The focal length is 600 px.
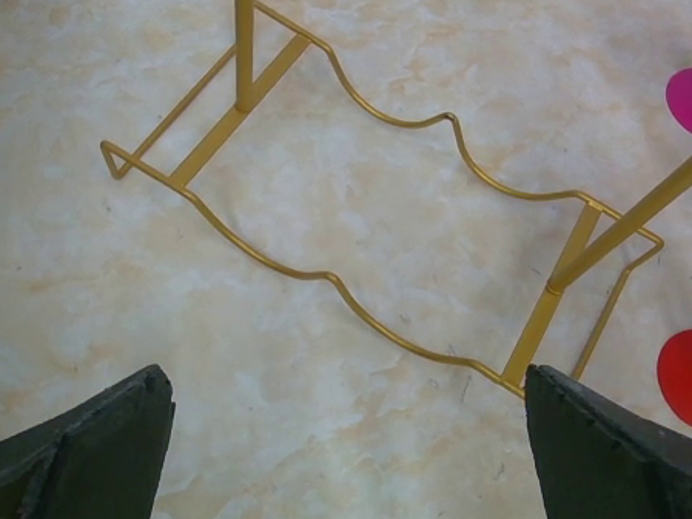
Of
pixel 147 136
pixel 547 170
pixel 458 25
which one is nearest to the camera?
pixel 147 136

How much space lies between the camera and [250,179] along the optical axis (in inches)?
16.95

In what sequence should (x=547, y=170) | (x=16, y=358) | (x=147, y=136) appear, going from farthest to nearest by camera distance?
(x=547, y=170) > (x=147, y=136) > (x=16, y=358)

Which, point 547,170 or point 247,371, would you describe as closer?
point 247,371

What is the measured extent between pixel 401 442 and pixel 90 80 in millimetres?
338

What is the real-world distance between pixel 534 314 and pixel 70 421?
0.307 m

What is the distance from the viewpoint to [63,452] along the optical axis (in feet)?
0.302

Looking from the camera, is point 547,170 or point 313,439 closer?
point 313,439

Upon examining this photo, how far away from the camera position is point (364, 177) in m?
0.443

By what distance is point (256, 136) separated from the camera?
0.445m

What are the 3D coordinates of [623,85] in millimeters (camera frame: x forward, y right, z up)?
(514, 233, 145)

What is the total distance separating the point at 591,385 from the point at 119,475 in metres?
0.360

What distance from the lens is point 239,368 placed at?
0.375m

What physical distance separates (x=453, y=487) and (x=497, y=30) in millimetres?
373

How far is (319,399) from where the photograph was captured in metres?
0.374

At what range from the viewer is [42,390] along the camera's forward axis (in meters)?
0.354

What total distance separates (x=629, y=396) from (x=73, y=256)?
382 millimetres

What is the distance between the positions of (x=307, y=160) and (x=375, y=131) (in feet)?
0.192

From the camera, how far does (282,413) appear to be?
367mm

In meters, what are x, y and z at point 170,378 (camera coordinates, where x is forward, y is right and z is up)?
(0.367, -0.109, -0.073)

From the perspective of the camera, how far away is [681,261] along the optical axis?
0.452m

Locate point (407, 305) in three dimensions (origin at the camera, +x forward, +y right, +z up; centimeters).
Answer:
(40.8, 4.2, -3.2)
